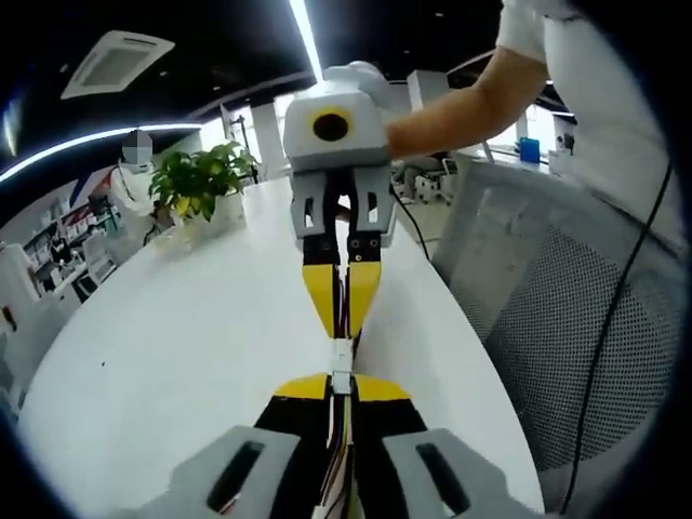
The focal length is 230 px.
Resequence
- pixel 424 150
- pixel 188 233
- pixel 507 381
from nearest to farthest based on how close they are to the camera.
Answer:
pixel 507 381, pixel 424 150, pixel 188 233

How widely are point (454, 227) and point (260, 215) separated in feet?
2.203

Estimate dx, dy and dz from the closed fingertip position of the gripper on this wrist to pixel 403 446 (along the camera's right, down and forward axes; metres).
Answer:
(0.020, 0.000, -0.076)

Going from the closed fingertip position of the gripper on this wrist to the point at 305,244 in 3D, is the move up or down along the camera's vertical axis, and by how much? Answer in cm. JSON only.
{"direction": "up", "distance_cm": 6.7}

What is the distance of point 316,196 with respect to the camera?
6.59 inches

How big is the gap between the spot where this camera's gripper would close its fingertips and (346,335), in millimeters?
18

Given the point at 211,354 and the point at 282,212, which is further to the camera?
the point at 282,212

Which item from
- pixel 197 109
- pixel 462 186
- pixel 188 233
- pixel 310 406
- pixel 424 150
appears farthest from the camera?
pixel 197 109

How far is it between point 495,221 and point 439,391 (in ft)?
0.708

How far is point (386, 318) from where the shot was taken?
264 millimetres

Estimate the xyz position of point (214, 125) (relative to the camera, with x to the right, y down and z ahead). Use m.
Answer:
(-3.301, -3.664, 4.288)

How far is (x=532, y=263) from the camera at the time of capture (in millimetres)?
180

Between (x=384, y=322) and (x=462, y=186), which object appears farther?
(x=462, y=186)

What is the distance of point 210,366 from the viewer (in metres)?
0.226

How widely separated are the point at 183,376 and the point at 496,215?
447mm

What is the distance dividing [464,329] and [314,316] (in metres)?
0.183

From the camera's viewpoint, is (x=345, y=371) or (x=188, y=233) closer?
(x=345, y=371)

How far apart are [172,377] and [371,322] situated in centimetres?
26.9

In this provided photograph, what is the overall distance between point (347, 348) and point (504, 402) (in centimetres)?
15.6

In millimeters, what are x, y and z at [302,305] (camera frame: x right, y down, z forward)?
(-57, 50, 308)

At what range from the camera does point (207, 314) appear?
31.7cm

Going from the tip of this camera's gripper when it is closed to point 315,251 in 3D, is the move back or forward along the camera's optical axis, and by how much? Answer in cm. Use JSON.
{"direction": "forward", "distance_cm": 2.8}

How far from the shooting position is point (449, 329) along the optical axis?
230 mm

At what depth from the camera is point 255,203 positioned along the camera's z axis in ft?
3.311

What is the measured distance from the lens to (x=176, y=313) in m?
0.329

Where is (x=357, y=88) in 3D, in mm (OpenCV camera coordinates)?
(10, -128, 124)

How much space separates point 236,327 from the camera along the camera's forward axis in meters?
0.284
